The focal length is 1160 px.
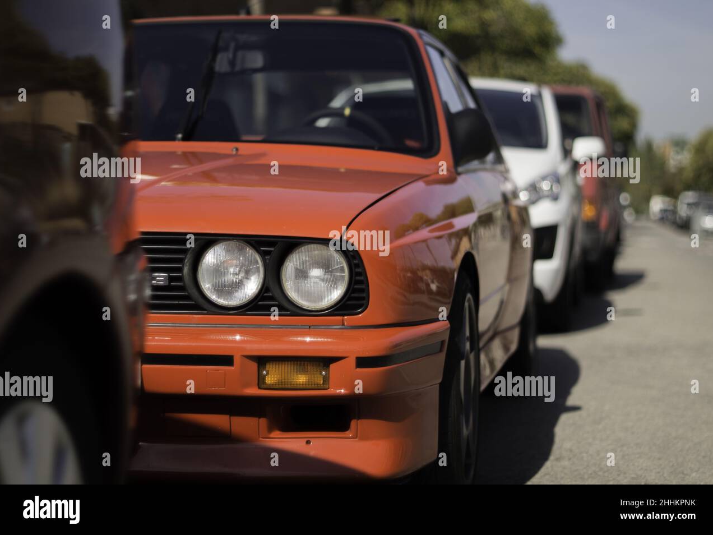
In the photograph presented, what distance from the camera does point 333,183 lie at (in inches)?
150

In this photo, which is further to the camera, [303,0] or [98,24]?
[303,0]

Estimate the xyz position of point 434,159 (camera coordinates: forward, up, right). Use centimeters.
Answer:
(456, 43, 31)

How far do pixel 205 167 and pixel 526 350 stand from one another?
9.77 ft

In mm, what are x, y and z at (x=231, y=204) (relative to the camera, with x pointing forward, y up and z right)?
(3493, 189, -378)

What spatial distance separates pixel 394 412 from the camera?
3396mm

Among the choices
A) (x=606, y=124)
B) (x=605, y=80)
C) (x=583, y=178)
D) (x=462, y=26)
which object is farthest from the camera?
(x=605, y=80)

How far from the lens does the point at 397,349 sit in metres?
3.35

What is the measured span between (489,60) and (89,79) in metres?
40.0

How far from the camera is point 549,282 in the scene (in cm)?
862

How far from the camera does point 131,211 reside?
255 centimetres

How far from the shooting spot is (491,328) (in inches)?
194

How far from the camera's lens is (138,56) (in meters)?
5.09

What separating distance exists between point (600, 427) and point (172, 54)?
2.76 meters

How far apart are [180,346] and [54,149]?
137cm

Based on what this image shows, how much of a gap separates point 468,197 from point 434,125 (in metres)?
0.42

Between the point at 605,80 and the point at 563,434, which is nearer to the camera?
the point at 563,434

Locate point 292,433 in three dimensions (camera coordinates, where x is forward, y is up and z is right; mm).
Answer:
(3383, -486, -188)

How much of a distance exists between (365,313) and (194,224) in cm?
57

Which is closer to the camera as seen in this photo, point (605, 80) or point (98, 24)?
point (98, 24)

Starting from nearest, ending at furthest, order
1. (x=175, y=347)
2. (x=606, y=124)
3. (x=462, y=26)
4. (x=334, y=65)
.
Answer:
(x=175, y=347) < (x=334, y=65) < (x=606, y=124) < (x=462, y=26)

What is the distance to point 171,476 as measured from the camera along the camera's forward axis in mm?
3363

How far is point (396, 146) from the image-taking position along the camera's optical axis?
469cm
